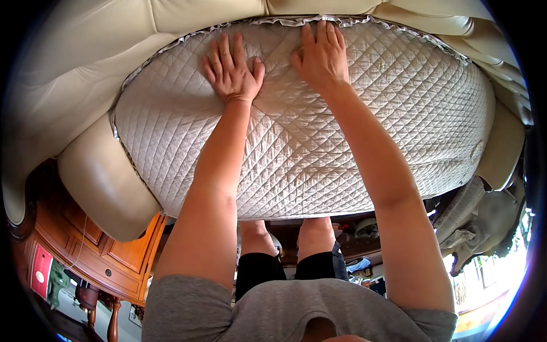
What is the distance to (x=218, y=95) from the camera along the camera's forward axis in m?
0.368

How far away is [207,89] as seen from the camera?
1.132 ft

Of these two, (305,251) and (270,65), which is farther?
(305,251)

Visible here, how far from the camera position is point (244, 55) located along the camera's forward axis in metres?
0.303

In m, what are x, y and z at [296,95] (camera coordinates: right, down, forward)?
(0.055, -0.158, 0.347)

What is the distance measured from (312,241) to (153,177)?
0.588m

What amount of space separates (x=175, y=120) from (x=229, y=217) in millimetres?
287

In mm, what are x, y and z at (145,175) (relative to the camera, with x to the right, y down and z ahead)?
(-418, 20, 479)

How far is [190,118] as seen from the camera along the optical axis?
0.373m

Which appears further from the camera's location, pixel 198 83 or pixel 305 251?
pixel 305 251

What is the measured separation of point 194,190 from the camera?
0.740 ft

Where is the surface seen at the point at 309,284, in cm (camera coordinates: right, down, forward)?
(6.6, 19.3, 24.3)

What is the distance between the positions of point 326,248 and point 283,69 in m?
0.574

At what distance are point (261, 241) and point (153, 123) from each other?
0.582 m

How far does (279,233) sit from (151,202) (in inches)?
39.63

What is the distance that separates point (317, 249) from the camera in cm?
56.4

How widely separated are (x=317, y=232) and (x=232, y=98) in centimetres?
52.3

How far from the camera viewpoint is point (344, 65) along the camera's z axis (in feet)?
0.855

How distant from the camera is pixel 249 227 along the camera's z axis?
743 mm

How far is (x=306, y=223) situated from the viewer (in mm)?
680
